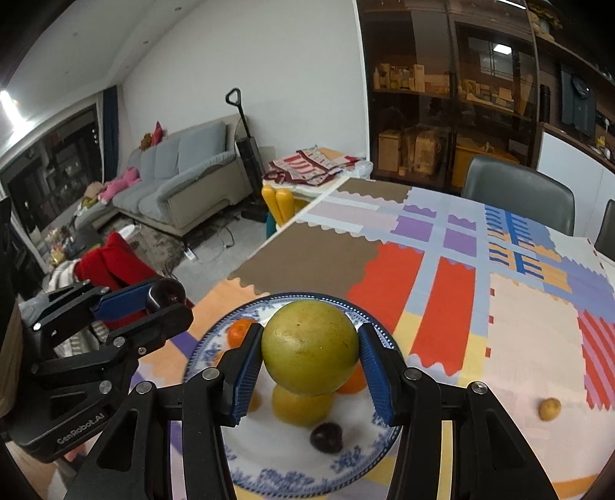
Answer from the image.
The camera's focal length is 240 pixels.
Q: Does sliding the orange located at (x=238, y=330) across to the plate located at (x=272, y=457) bring it closer to the camera or take it farther from the camera?
A: Closer
Q: If the robot picked up the large yellow-green fruit located at (x=310, y=342) and set it down at the plate located at (x=272, y=457), would the object move farther from the camera or closer to the camera?
A: Farther
Q: Quick check: is the large yellow-green fruit located at (x=310, y=342) too wide for fingers that open to 0.02 metres? Yes or no?
A: Yes
Q: To drag the plate located at (x=272, y=457) across to the orange located at (x=238, y=330), does it go up or down in the image?
A: Up
